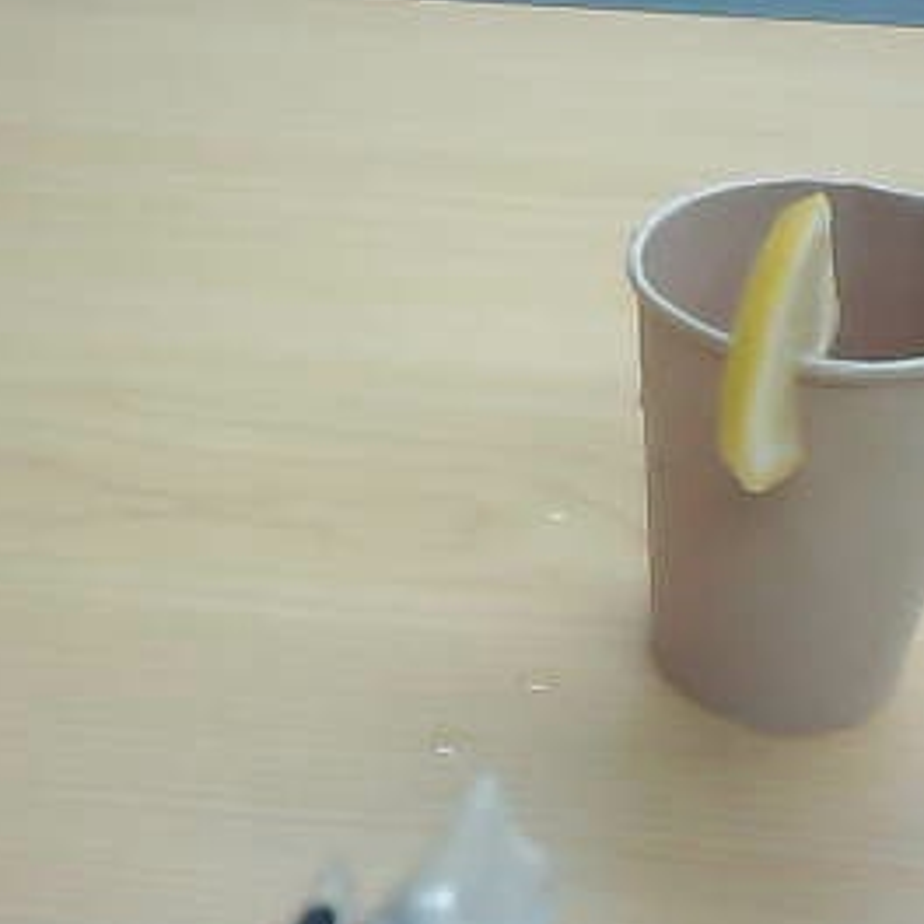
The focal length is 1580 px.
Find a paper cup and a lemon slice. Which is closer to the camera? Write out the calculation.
Paper cup: pixel (824, 456), depth ≈ 27.1 cm
Lemon slice: pixel (775, 344), depth ≈ 24.0 cm
Compare the depths: 24.0 < 27.1
Closer: lemon slice
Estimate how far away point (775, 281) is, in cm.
24.0
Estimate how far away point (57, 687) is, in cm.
32.3
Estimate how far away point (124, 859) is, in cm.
28.5
